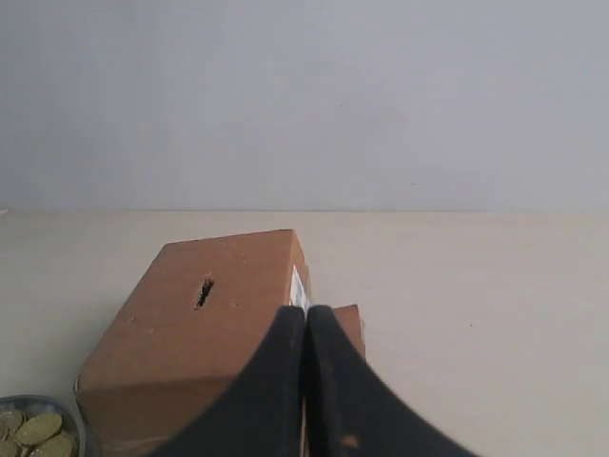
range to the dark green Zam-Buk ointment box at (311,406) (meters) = not in view
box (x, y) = (191,333)
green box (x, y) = no green box in this image
